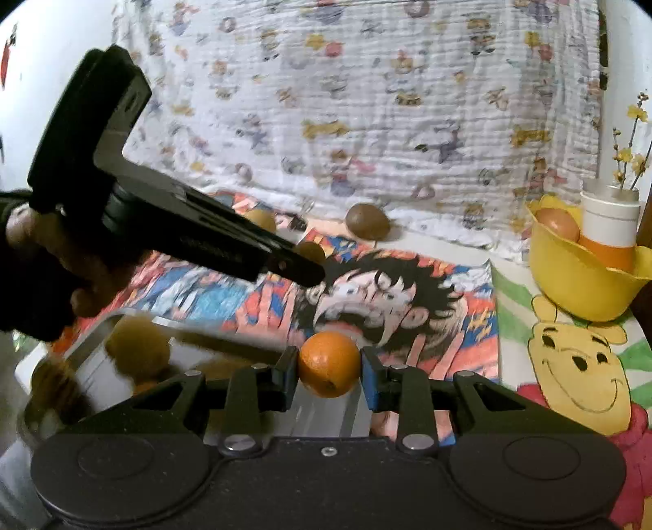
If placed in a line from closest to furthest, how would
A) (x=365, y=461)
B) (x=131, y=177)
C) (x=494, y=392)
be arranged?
(x=365, y=461)
(x=494, y=392)
(x=131, y=177)

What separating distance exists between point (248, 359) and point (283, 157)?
13.82 inches

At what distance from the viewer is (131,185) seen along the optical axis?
111 mm

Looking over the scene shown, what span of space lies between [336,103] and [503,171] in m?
0.265

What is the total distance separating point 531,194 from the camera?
0.375m

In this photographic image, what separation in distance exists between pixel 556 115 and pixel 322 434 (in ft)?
1.600

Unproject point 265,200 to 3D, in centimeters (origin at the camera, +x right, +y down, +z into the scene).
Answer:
(-11.3, -14.1, 51.4)

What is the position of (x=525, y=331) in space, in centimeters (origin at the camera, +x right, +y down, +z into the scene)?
(20.0, 5.2, 26.1)

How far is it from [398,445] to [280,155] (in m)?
0.496

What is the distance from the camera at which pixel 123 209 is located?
10.3 cm

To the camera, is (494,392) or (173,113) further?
(173,113)

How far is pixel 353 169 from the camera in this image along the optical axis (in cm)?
44.9

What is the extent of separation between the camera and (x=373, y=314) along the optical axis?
1.019 feet

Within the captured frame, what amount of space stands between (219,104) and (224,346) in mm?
438

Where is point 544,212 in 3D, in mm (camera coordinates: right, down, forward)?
(275, -88, 311)

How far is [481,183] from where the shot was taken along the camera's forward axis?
0.394 metres

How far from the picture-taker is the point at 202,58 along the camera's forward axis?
418 millimetres

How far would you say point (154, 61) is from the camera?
447 millimetres

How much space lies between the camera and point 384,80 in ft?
1.177

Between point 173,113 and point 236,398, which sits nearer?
point 236,398

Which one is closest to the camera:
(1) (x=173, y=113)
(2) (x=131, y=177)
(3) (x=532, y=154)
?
(2) (x=131, y=177)

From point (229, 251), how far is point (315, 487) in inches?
4.29

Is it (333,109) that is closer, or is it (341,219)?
(333,109)
